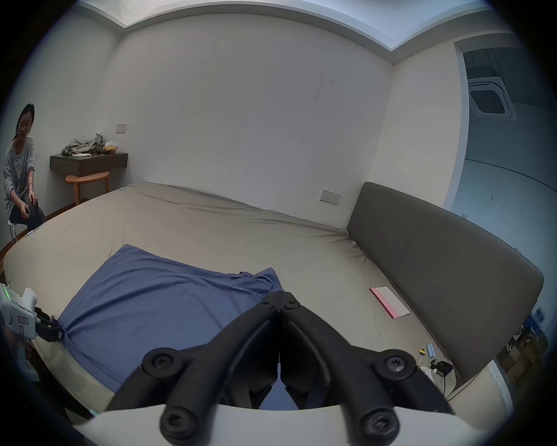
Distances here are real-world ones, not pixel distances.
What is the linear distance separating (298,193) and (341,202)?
40.7 cm

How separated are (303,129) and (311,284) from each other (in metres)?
1.140

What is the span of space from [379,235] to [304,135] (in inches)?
37.24

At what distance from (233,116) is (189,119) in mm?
385

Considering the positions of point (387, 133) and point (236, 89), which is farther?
point (387, 133)

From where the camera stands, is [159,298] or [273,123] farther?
[273,123]

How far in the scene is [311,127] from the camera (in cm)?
120.7

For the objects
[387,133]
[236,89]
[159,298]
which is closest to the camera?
[159,298]

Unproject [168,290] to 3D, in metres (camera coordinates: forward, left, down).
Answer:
(0.429, 0.342, 0.210)

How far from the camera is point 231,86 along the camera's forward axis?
1.040 m

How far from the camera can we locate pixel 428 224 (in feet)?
2.097

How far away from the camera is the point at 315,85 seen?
3.498 feet

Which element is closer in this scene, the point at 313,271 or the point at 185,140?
the point at 313,271

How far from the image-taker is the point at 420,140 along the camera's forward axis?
786mm

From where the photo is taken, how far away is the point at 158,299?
0.383 metres

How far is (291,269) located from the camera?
0.740 metres

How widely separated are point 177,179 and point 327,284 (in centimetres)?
142.1

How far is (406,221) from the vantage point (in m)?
0.804

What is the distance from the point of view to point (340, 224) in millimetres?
1528

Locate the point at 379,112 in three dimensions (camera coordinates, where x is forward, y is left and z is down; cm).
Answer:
(114.7, -92.4, -101.4)

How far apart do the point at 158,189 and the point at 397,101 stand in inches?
86.30

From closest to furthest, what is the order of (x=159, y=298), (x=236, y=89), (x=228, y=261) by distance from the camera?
(x=159, y=298) → (x=228, y=261) → (x=236, y=89)

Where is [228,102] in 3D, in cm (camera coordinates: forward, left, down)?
(109.4, 40.0, -95.8)
